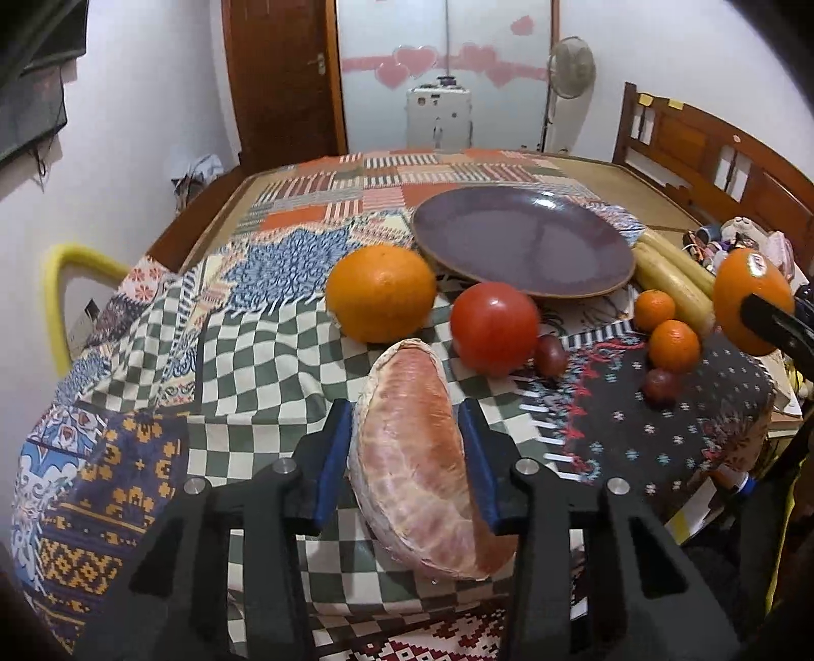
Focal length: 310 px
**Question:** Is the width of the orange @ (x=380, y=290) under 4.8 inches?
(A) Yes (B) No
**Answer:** (A) Yes

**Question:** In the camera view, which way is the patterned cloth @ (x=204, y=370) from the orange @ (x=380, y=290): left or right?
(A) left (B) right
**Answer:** (A) left

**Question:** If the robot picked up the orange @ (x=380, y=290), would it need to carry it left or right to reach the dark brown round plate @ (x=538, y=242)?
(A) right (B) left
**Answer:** (A) right

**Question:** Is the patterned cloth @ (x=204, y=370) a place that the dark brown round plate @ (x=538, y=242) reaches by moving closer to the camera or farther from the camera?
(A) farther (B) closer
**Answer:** (B) closer

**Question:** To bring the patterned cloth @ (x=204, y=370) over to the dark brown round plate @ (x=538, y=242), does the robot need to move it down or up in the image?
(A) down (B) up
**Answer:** (B) up

